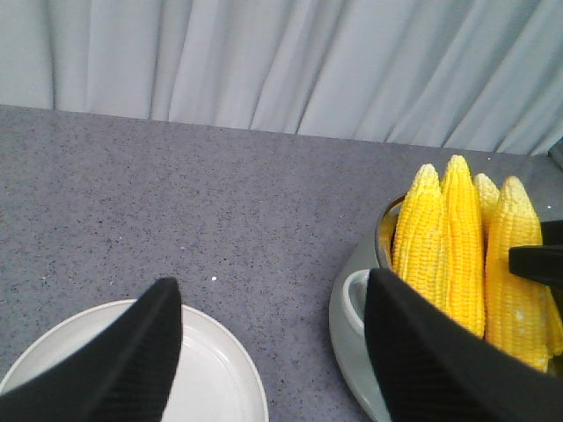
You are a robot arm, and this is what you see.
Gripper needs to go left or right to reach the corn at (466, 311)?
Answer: right
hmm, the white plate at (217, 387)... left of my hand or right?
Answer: left
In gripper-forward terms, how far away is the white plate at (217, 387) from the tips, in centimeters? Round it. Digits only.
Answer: 18
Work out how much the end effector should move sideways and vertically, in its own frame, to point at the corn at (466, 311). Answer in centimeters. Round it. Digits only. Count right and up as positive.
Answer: (17, -17)
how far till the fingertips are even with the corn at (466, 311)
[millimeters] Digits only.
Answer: 217
